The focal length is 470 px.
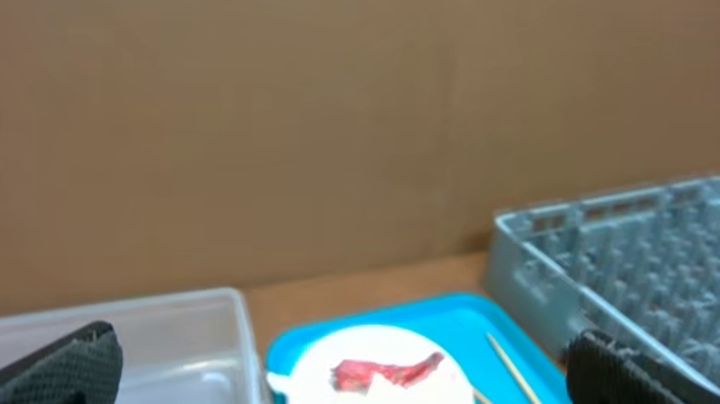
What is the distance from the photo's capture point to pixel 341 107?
584 mm

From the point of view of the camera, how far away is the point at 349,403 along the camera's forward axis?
0.46 m

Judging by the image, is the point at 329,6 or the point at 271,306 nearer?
the point at 329,6

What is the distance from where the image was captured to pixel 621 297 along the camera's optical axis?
629 mm

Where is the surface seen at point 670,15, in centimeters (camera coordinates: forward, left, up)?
(66.9, -44.6, 26.9)

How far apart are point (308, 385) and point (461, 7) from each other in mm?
470

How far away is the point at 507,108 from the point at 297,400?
18.30 inches

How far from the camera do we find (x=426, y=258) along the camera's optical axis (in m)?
0.74

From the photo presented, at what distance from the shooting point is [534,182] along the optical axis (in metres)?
0.74

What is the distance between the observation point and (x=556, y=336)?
56.2cm

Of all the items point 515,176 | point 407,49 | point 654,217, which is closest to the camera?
point 407,49

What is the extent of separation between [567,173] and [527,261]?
0.23 meters

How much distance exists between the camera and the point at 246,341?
431 mm

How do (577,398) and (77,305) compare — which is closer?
(577,398)

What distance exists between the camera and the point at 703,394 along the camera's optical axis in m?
0.07

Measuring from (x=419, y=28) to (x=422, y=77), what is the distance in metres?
0.06

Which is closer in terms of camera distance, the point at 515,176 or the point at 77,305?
the point at 77,305

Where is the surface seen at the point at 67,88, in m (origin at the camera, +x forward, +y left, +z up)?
(0.482, 0.312, 0.120)

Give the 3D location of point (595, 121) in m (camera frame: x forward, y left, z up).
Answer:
(0.721, -0.360, 0.123)

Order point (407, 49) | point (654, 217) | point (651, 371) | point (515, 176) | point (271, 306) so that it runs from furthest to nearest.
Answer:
point (654, 217) → point (515, 176) → point (271, 306) → point (407, 49) → point (651, 371)

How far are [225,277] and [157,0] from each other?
0.36 m

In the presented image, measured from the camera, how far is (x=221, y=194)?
59.1 centimetres

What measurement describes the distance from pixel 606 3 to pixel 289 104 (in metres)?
0.45
